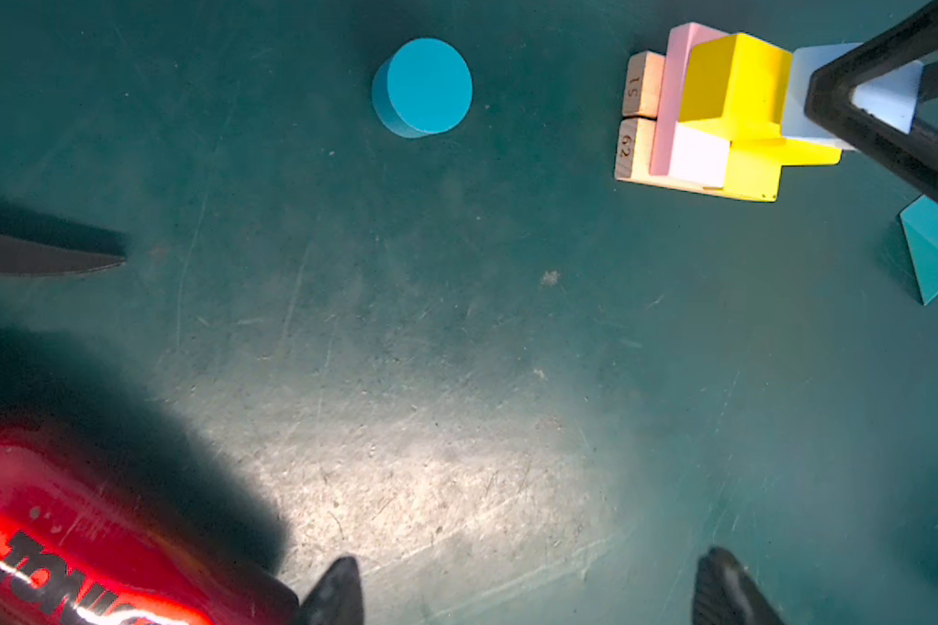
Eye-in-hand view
Query: If a background remover erased everything farther away than the nearer of the red bottle at pixel (60, 537) and the tan bars at pixel (642, 86), would the red bottle at pixel (60, 537) be erased?
(A) yes
(B) no
Result: B
Query: With pixel x growing to the right, is the red bottle at pixel (60, 537)'s x-coordinate larger or smaller than the gripper's in the camera image?
(A) smaller
(B) larger
Result: A
Query: If a grayscale depth render shows close things white and distant things black, which would be whiter, the red bottle at pixel (60, 537) or the tan bars at pixel (642, 86)?
(A) the tan bars
(B) the red bottle
Result: B
Query: To drag a cursor across this photo from the tan bars at pixel (642, 86) to the red bottle at pixel (60, 537), which way would you move the mouse, left or right?
(A) right
(B) left
Result: B
Query: From the camera's view, if the gripper moved a little rightward, would the space between it and the tan bars at pixel (642, 86) get larger or smaller?
(A) larger
(B) smaller
Result: B
Query: If you swept your eyes up from the bottom edge of the picture, which of the tan bars at pixel (642, 86) or the red bottle at pixel (60, 537) would you come to first?
(A) the tan bars
(B) the red bottle
Result: B
